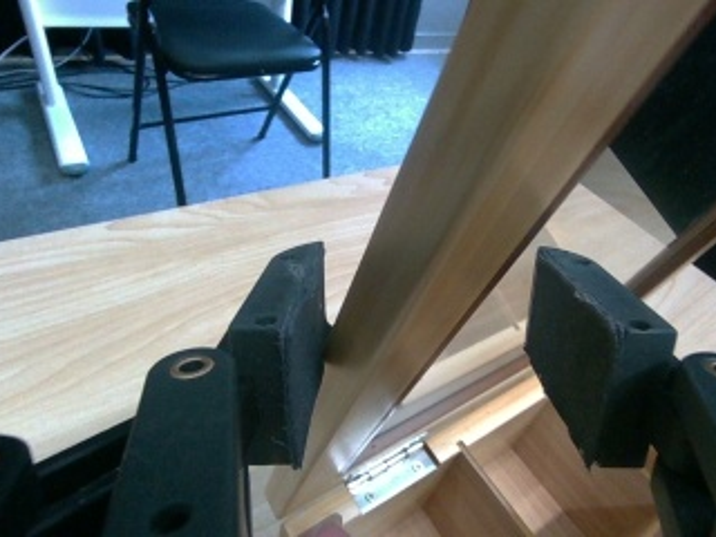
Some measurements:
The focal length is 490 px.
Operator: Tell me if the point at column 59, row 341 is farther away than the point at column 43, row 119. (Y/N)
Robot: N
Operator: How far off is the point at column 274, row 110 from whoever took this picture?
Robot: 5.0 feet
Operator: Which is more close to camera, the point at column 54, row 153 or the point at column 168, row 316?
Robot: The point at column 168, row 316
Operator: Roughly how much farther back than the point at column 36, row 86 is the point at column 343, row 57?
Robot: 2.0 feet
